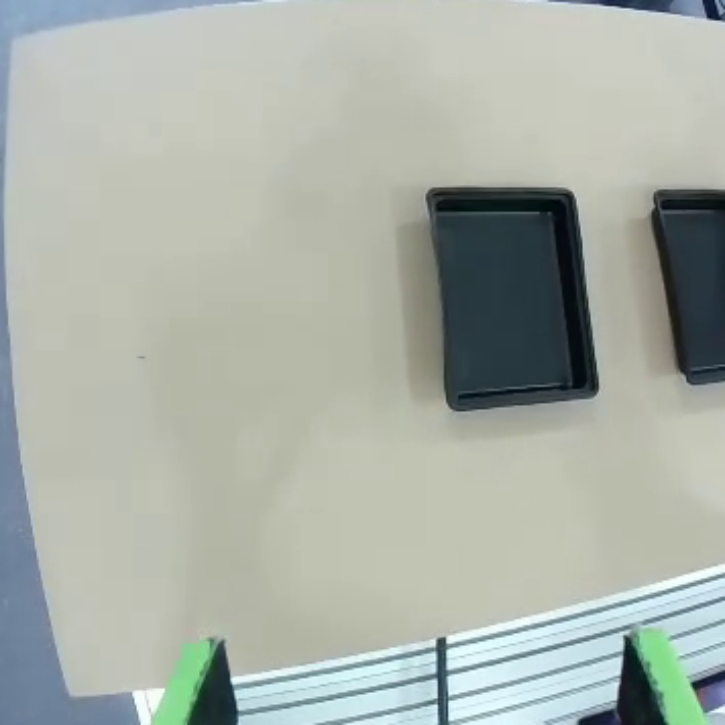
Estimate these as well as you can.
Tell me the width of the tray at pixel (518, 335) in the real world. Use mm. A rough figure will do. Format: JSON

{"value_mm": 128}

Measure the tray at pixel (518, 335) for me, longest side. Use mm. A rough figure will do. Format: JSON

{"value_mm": 189}

